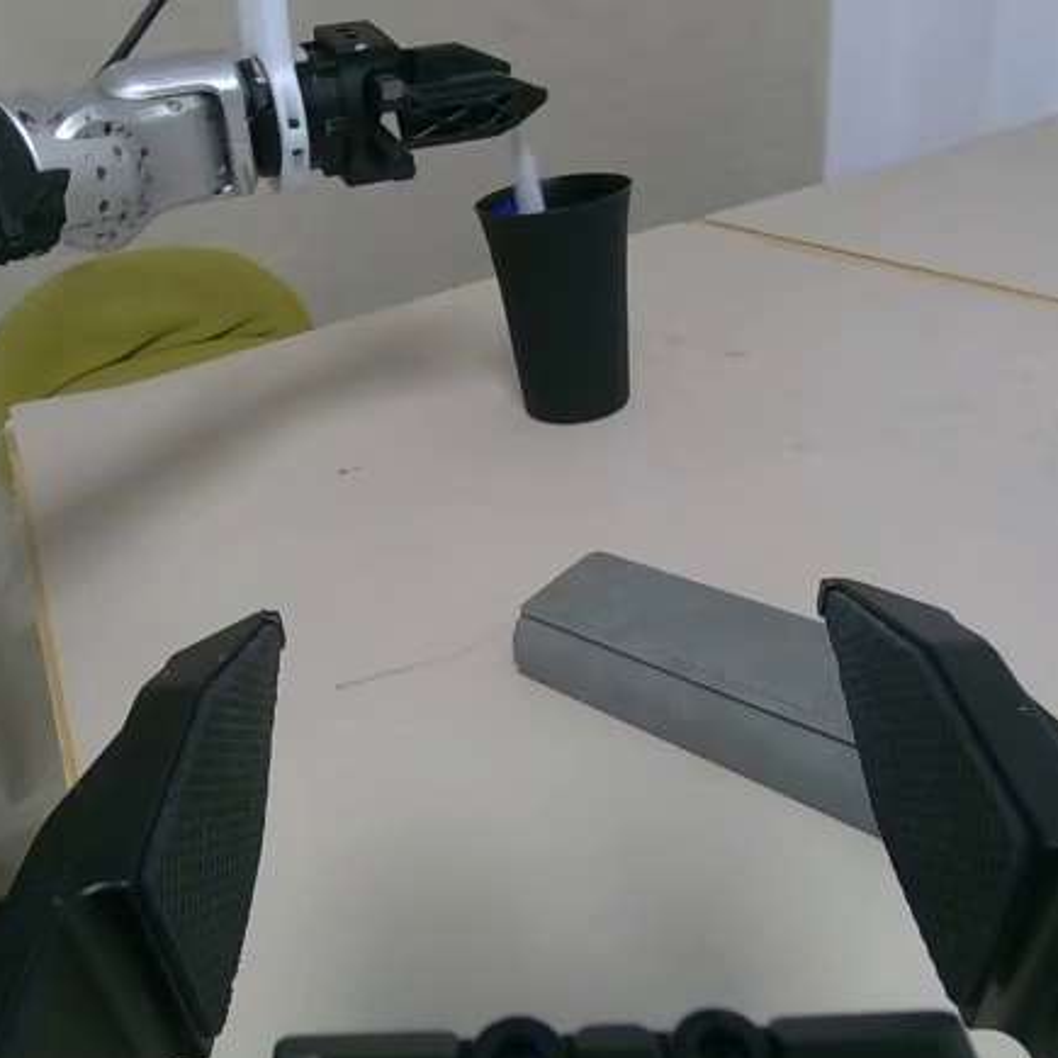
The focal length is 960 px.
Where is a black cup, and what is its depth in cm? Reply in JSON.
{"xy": [558, 256], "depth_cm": 47.8}
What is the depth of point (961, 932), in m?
0.092
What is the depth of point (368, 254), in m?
1.138
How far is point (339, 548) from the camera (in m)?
0.465
